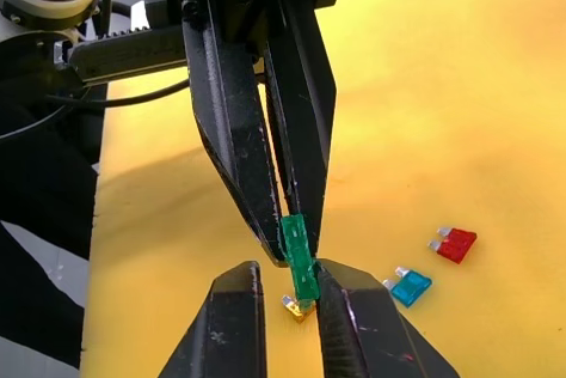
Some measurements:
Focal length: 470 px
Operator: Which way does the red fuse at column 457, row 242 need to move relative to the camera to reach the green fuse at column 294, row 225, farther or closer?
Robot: closer
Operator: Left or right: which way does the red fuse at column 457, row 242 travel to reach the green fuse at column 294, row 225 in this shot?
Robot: left
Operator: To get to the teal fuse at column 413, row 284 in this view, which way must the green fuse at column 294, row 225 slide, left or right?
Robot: right
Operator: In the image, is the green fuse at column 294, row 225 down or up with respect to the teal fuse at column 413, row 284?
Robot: up
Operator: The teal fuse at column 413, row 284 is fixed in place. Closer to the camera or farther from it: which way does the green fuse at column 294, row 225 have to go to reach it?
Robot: farther
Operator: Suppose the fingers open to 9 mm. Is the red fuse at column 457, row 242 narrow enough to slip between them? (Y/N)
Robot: N
